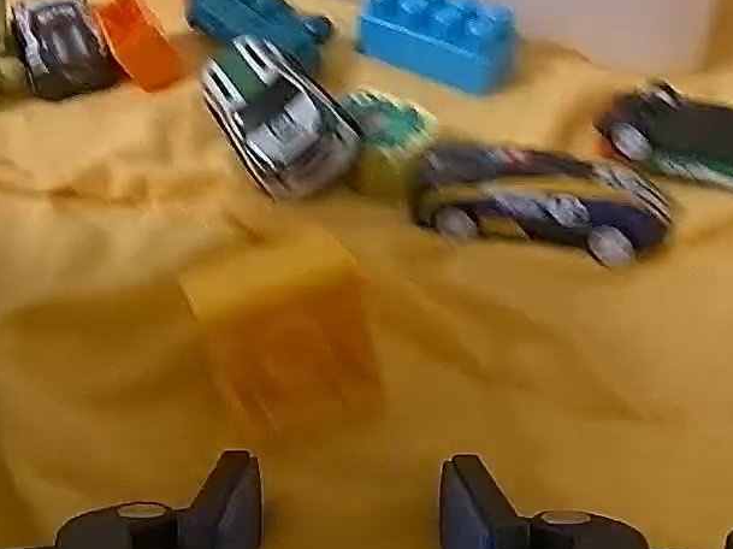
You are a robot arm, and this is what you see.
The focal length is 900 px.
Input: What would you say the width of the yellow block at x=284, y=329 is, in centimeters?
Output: ~3.1 cm.
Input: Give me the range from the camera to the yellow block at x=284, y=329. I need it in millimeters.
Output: ~161 mm.
